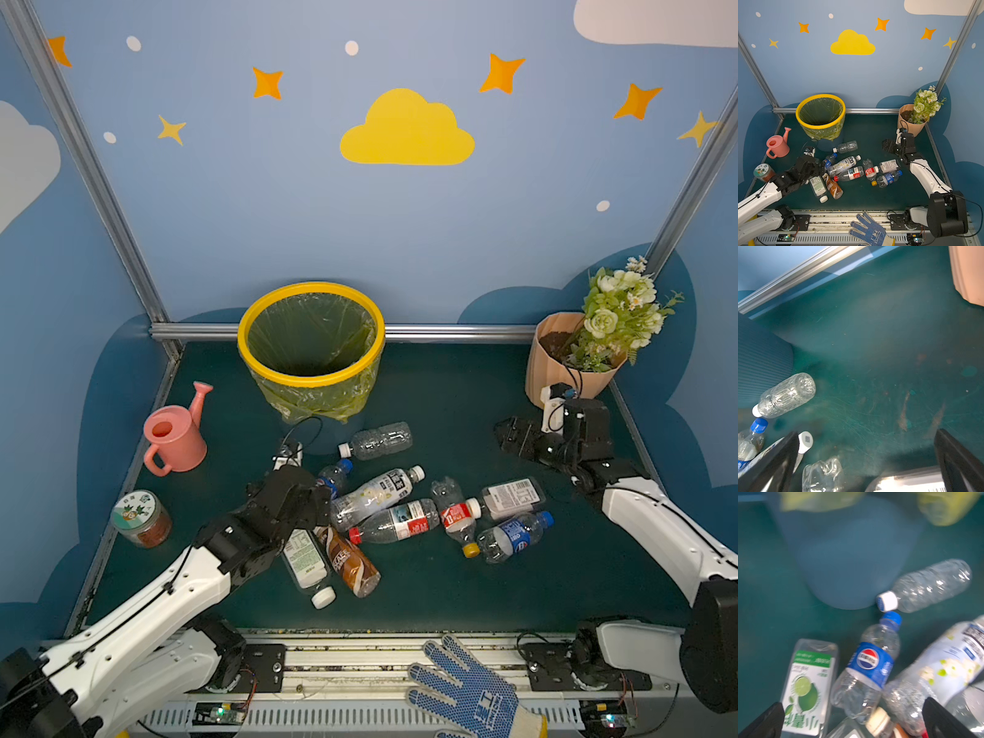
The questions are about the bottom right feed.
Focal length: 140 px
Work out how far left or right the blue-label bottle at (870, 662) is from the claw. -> That's 26 mm right.
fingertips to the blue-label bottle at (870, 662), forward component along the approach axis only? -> Still 76 mm.
